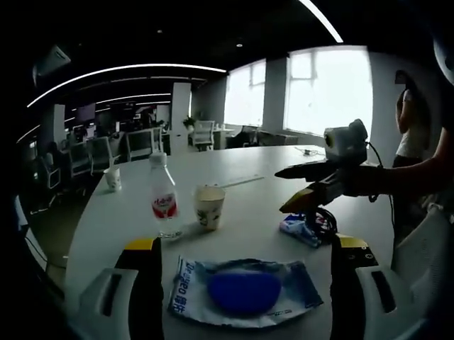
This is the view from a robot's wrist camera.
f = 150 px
**does moving the cup at (x=206, y=193) to the blue wipes pack at (x=250, y=293) mean bringing it closer to the camera or farther from the camera?
Options: farther | closer**
closer

**Is the cup at (x=206, y=193) less than 1.2 inches wide?
Options: No | Yes**
No

**Going by the picture alone, is the cup at (x=206, y=193) up or down from the blue wipes pack at (x=250, y=293)? One word.
Options: up | down**
up

